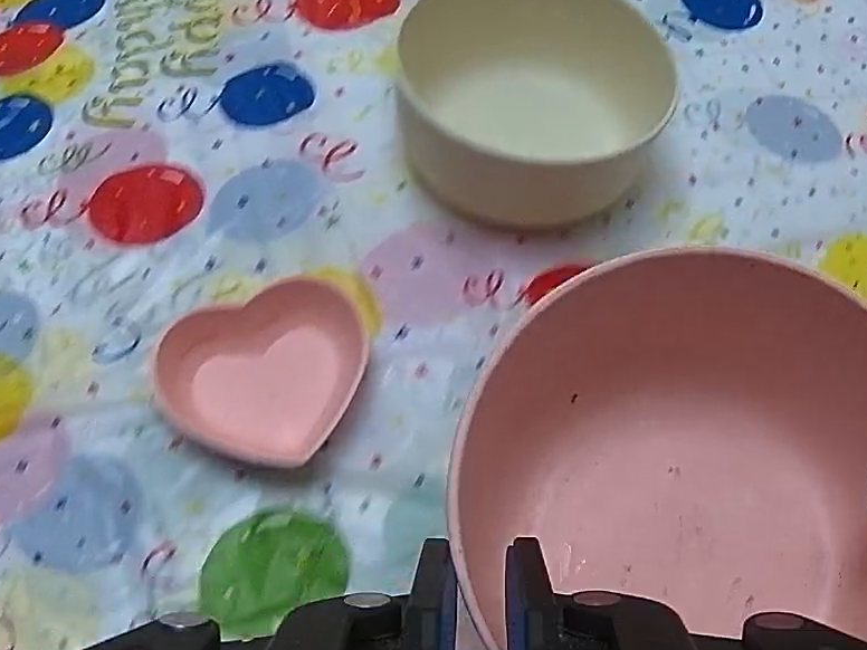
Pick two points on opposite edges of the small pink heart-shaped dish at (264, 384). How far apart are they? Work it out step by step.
Actual size ≈ 7.5 cm
Opposite edges: (164, 417), (370, 346)
Size in the image = √((370 − 164)² + (417 − 346)²) = 218 px
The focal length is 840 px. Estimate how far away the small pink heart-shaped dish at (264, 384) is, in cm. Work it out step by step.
Depth = focal length × actual size ÷ size in the image = 840 × 7.5 ÷ 218 = 28.9 cm
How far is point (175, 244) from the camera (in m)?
0.318
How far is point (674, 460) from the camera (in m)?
0.195
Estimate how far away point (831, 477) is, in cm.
19.1
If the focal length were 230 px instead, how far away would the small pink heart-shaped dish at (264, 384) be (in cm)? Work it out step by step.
Depth = focal length × actual size ÷ size in the image = 230 × 7.5 ÷ 218 = 7.9 cm
